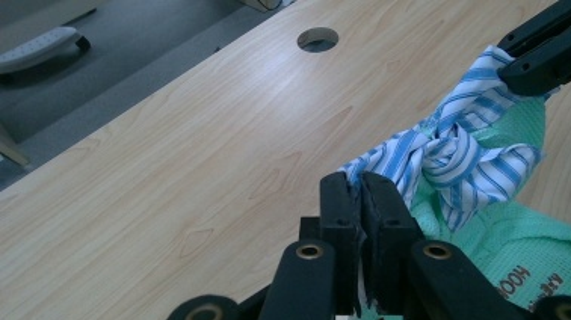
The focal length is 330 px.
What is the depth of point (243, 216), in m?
0.263
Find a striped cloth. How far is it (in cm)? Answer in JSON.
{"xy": [476, 177], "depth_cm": 13.2}
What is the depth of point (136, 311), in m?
0.229
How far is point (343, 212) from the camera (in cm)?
8.5
